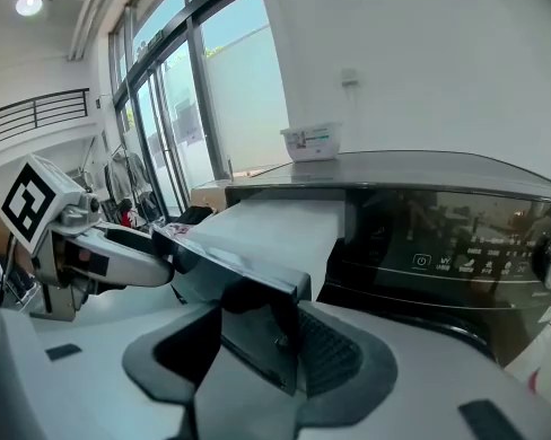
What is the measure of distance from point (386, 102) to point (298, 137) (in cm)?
67.1

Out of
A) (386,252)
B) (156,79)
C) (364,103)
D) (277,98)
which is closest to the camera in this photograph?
(386,252)

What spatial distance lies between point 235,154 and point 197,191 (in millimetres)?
511

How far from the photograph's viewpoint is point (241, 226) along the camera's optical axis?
0.548ft

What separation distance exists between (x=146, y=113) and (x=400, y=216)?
123.15 inches

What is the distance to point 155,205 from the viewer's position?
2.491m

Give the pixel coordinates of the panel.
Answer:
(261,333)

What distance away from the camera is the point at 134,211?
2285 millimetres

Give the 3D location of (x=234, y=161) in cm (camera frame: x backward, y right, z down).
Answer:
(-156.6, -39.3, -56.5)

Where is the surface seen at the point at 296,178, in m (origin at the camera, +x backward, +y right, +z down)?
(-0.239, 0.030, -0.059)

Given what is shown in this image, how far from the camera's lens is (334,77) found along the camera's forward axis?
72.6cm

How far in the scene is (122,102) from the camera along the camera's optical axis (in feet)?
6.869

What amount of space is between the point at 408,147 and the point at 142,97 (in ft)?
10.659

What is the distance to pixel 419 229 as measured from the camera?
0.466 feet

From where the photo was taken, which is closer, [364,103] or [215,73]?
[364,103]

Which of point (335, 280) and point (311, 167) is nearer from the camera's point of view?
point (335, 280)

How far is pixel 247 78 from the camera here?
3.782 feet

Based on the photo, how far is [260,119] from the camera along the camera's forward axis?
1258mm
